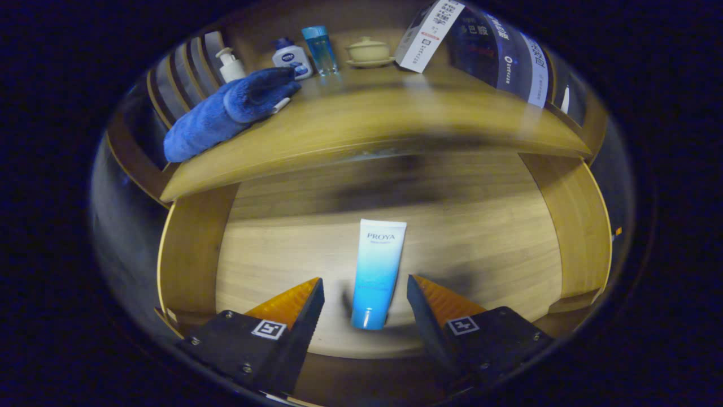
> The folded blue plush towel located at 226,113 — depth? (in metres)
0.106 m.
> Give the depth of the spot at 262,206 relative to the camera. (in metres)
0.248 m.
> Let me know the depth of the glossy wooden countertop located at 384,130. (in metres)
0.110 m.
